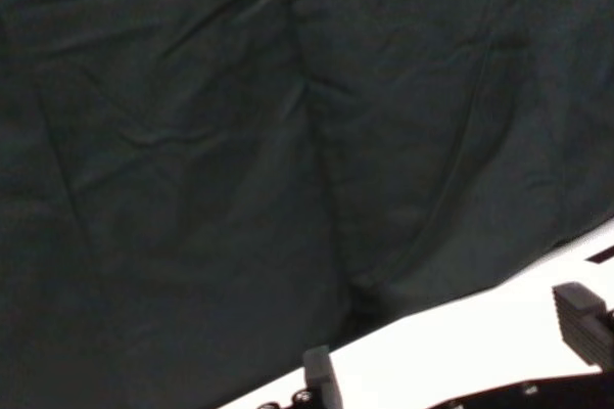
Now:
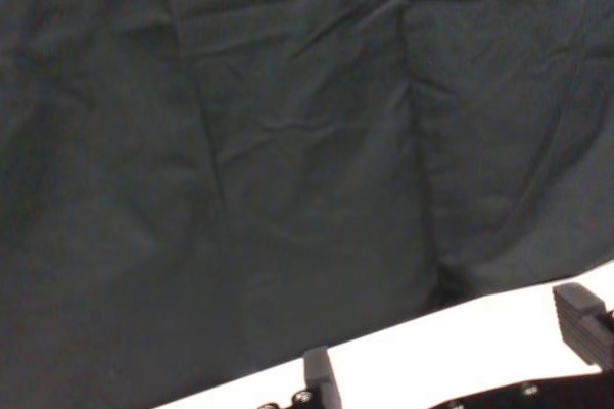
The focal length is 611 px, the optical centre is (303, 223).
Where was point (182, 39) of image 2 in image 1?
[12, 35]
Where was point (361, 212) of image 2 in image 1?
[261, 236]
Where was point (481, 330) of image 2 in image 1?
[405, 360]
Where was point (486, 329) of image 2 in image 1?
[411, 358]
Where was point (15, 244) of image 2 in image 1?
out of view
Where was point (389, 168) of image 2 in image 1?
[290, 182]
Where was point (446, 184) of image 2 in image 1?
[354, 196]
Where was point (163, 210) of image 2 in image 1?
[5, 256]
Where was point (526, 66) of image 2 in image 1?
[431, 61]
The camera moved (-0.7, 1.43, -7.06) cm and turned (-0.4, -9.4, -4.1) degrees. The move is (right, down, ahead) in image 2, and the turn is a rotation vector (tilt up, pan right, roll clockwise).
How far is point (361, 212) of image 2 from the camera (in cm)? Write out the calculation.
Same point in image 1: (261, 236)
Lens distortion: small
Without the rotation = (261, 236) rotated by (0.4, 9.4, 4.1) degrees = (361, 232)
Disparity in y = 232 - 212 = 20 px
Pixels from centre = 232 - 223 = 9 px
Depth = (focal length * move down - pixels from centre * move ahead) / disparity = (611 * 1.43 - 9 * (-7.06)) / 20 = (873.73 - (-63.54)) / 20 = 937.27 / 20 = 46.9 cm
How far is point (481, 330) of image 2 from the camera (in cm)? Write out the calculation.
Same point in image 1: (405, 360)
Lens distortion: small
Without the rotation = (405, 360) rotated by (0.4, 9.4, 4.1) degrees = (501, 372)
Disparity in y = 372 - 330 = 42 px
Pixels from centre = 372 - 223 = 149 px
Depth = (focal length * move down - pixels from centre * move ahead) / disparity = (611 * 1.43 - 149 * (-7.06)) / 42 = (873.73 - (-1051.94)) / 42 = 1925.67 / 42 = 45.8 cm
